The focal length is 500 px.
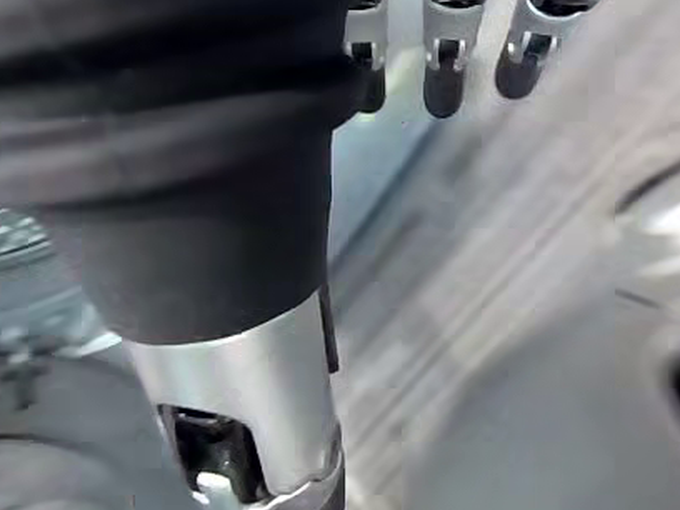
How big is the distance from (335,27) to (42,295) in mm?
501

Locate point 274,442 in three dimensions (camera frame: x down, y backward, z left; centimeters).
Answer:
(2.8, -8.0, 1.0)

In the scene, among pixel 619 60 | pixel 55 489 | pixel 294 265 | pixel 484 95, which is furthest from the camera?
pixel 484 95

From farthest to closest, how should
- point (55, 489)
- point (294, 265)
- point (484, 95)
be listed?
1. point (484, 95)
2. point (55, 489)
3. point (294, 265)

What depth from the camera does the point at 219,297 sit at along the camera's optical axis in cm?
6.4

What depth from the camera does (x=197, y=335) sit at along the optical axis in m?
0.067

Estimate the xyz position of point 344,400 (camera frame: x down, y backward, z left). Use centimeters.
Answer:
(21.2, -75.7, -0.7)

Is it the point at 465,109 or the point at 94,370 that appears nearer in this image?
the point at 94,370

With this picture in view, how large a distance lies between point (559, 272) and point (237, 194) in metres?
0.583

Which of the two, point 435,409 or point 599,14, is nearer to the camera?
point 599,14

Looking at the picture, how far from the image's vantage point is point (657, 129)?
0.506m

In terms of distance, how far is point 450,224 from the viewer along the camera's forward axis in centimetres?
64.9

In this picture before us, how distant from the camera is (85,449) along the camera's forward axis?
456 millimetres

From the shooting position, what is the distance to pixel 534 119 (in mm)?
580

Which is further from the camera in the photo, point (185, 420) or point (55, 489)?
point (55, 489)

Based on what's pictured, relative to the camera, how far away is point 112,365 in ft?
1.634

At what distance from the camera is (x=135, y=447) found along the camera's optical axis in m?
0.484

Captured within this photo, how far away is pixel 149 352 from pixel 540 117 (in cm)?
60.0

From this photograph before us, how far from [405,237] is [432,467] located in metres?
0.306

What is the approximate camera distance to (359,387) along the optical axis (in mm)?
740

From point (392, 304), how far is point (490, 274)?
15.0cm

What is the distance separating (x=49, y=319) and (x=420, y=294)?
16.43 inches

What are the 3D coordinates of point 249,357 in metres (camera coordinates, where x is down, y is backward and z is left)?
(0.014, -0.071, 0.012)
